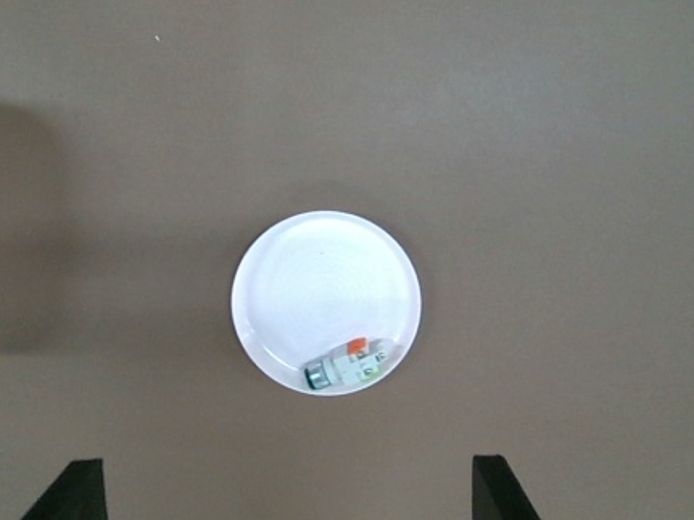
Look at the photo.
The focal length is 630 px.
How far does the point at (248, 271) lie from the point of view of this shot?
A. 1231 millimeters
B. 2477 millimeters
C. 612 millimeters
C.
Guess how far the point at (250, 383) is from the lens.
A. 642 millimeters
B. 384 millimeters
A.
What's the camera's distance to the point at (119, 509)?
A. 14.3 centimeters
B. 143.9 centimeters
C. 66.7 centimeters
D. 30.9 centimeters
C.
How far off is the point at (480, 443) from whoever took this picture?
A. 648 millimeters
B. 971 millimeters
A.
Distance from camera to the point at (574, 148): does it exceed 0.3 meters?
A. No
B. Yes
B.
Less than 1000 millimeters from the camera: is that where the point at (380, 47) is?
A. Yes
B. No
A.
